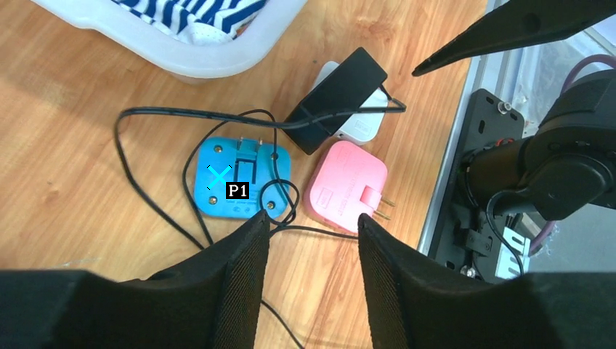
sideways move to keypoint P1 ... left by 65 mm
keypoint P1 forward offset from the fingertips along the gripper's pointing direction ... 54 mm
